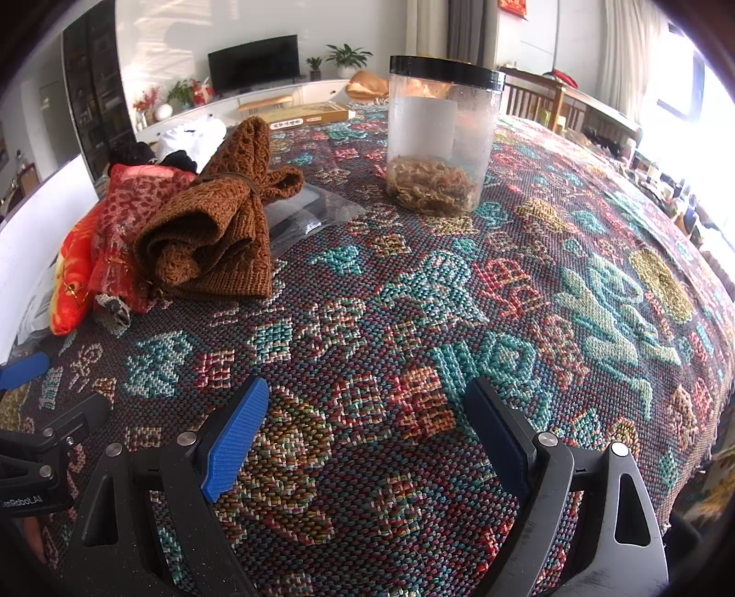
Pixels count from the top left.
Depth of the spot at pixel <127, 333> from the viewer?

13.2 cm.

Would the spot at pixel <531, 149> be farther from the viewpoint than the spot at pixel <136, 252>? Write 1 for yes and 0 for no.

1

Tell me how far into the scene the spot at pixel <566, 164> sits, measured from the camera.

32.9 cm.

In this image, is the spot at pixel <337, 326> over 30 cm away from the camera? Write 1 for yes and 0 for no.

0

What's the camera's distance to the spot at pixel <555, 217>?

20.4 cm.

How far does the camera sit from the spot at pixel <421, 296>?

15.0 cm.

